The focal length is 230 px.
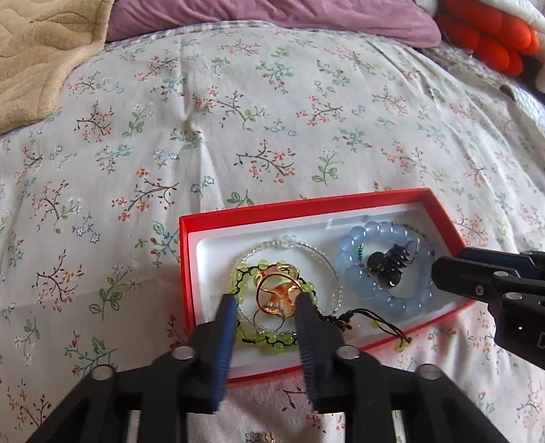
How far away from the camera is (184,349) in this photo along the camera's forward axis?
75 mm

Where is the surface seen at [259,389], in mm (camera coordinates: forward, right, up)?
(141, -7, -103)

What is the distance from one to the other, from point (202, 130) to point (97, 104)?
15.6cm

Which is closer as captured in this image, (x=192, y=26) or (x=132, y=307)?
(x=132, y=307)

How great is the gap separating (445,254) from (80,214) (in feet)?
0.988

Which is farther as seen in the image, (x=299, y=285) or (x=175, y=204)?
(x=175, y=204)

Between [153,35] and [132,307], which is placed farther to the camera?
[153,35]

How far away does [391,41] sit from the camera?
0.457 metres

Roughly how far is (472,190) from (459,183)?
0.021 metres

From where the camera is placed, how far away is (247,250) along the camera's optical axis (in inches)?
6.25

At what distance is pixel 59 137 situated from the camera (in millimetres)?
249

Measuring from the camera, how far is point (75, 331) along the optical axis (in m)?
0.143

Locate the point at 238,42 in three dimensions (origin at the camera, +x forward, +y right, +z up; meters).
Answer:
(0.324, -0.048, 0.260)

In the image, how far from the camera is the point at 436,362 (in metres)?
0.153

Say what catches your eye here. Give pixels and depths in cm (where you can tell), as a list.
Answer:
- red box (304, 204): 16.2 cm
- green bead bracelet (267, 343)
- gold wire ornament (278, 292)
- clear bead bracelet (303, 246)
- blue bead bracelet (352, 245)

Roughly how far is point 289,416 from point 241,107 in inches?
11.39

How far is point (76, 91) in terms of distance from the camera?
10.54 inches

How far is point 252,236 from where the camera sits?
0.162m
